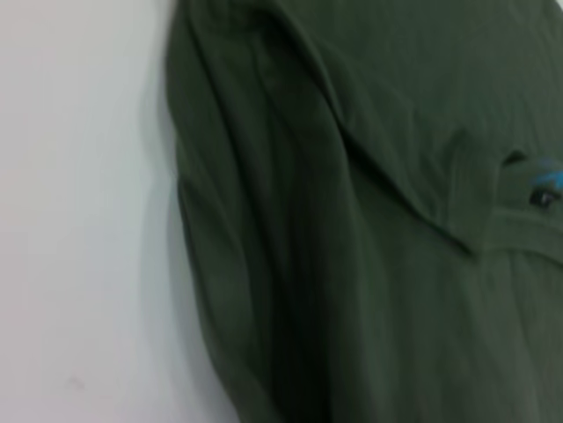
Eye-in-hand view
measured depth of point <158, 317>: 18.4 centimeters
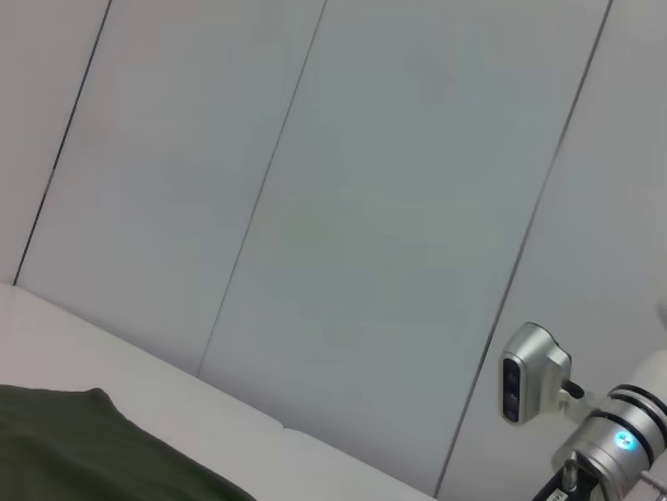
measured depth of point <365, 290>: 101.2 centimeters
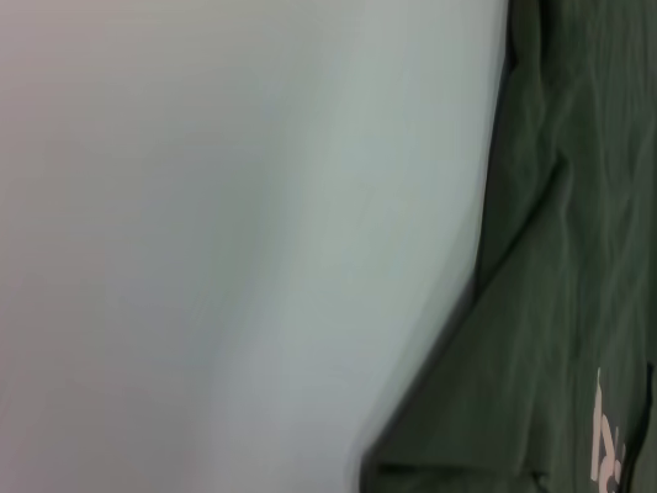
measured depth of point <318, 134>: 17.7 centimeters
